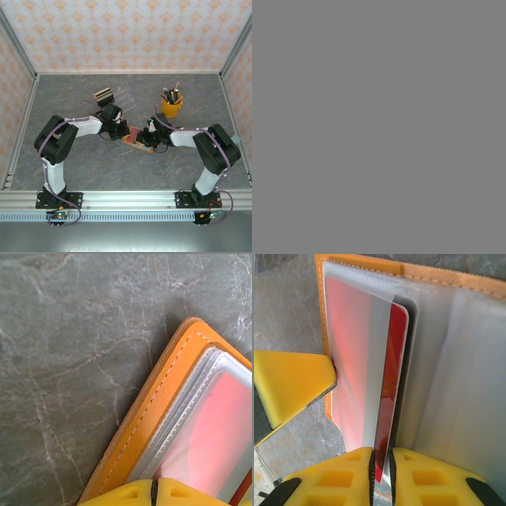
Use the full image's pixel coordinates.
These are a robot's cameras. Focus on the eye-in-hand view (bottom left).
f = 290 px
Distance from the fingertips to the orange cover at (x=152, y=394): 34 millimetres.
